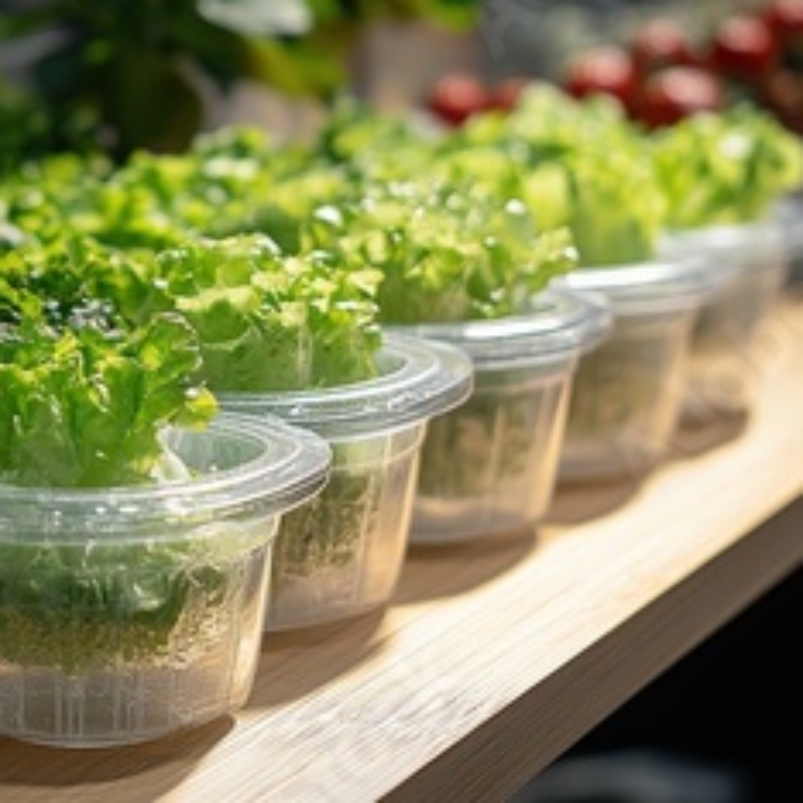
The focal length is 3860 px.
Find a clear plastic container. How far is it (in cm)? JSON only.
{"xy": [94, 585], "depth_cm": 98.3}
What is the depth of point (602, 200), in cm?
134.2
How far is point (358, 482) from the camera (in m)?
1.110
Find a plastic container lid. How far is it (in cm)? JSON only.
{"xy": [111, 513], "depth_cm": 97.6}
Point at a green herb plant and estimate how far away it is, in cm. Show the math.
Pixel: (63, 447)
Opposite edges: (56, 327), (70, 670)
Size in the image = √((70 - 56)² + (670 - 327)²) = 343 px
Actual size ≈ 8.8 cm
Depth = focal length · actual size / size in the image = 3860 · 8.8 / 343 = 99.0 cm
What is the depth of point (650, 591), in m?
1.164
